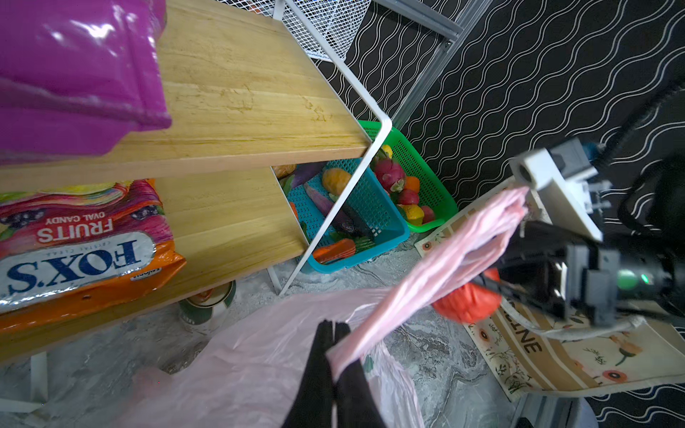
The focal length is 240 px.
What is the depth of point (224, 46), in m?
0.19
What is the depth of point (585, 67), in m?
0.49
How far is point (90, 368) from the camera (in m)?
0.29
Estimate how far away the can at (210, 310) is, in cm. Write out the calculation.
Actual span ≈ 5.8 cm
Edge pixels: (183, 321), (230, 303)
Apparent span = √((230 − 183)² + (321 − 303)²) = 50 px
Depth = focal length × actual span / apparent span = 240 × 5.8 / 50 = 27.8 cm
